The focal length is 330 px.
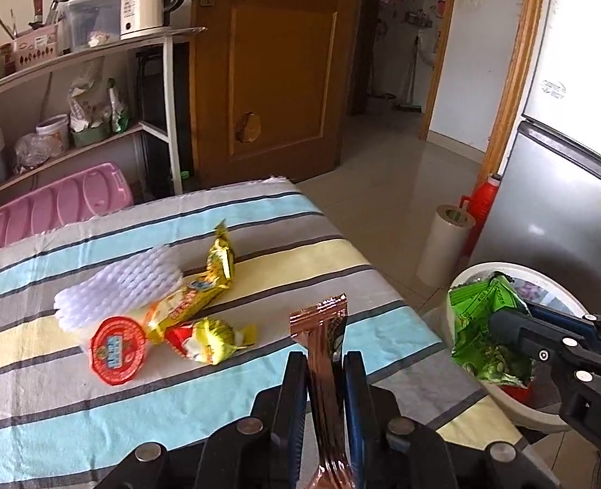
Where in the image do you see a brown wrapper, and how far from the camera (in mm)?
[323, 357], 112 mm

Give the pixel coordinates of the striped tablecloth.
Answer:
(33,416)

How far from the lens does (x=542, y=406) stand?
33.4cm

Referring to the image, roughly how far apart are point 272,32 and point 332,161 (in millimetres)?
771

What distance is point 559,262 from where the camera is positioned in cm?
55.3

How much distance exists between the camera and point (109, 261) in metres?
0.293

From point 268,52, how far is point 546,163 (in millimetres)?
987

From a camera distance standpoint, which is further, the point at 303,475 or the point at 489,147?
the point at 489,147

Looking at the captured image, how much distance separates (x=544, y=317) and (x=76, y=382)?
11.72 inches

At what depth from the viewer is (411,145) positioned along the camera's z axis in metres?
2.243

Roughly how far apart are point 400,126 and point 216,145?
199.0 cm

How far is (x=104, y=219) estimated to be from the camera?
0.345 m

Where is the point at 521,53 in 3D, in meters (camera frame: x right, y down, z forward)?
(0.729, -0.683, 0.812)

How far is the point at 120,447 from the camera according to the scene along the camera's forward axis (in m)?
0.154

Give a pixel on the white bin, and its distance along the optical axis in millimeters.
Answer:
(519,409), 222 millimeters

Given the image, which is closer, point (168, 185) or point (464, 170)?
point (168, 185)

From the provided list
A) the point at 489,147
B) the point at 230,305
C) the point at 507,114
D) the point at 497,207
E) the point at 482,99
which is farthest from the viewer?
the point at 482,99

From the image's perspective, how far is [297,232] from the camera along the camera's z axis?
34.3 centimetres

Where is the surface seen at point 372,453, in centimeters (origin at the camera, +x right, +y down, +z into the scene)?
(1.6, 4.9, 6.6)

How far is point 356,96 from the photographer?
2710 millimetres
